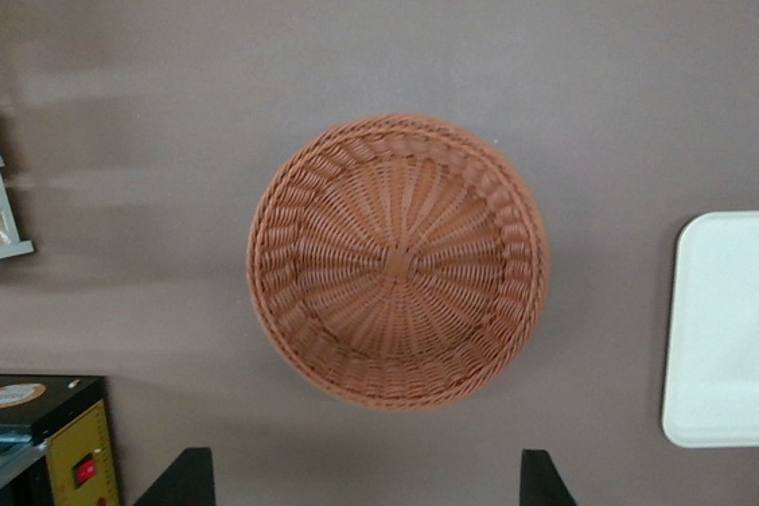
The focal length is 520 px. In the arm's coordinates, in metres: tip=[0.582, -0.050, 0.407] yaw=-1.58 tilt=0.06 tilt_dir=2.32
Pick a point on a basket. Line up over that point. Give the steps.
Basket: pixel (399, 259)
Where the gripper would land: (413, 262)
Error right in the image ≈ -0.015 m
Error up in the image ≈ 0.004 m
Image right, in the arm's axes = (cos(yaw), sin(yaw)) = (cos(-1.58), sin(-1.58)) = (-0.009, -1.000)
Image up, in the arm's axes = (-sin(yaw), cos(yaw)) = (1.000, -0.009)
Move = error right × image right + error up × image up = -0.015 × (-0.009, -1.000) + 0.004 × (1.000, -0.009) = (0.004, 0.015) m
Target = tip + move = (0.582, -0.050) + (0.004, 0.015) = (0.586, -0.035) m
Distance to move = √(0.004² + 0.015²) = 0.016 m
Already lined up (within 0.02 m)? 0.016 < 0.02, so yes
